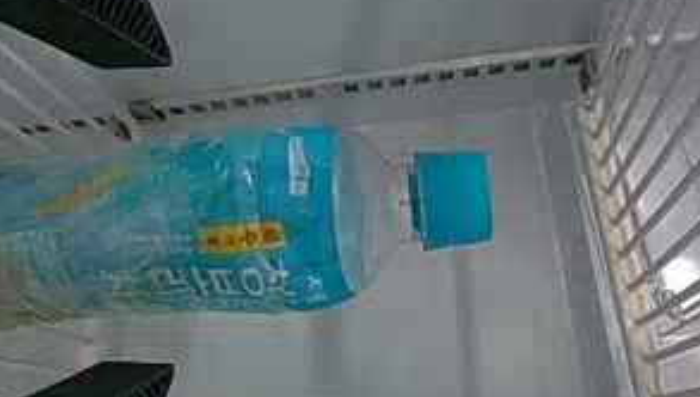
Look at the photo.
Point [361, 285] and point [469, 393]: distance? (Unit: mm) About 141 millimetres, straight-line.
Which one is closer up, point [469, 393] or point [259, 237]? It looks like point [259, 237] is nearer.
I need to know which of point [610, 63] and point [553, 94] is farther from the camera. point [553, 94]
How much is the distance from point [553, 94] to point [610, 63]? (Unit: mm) 53 millimetres or so.
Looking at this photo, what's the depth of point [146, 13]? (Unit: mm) The camera is 152 millimetres from point [146, 13].
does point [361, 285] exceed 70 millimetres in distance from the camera yes
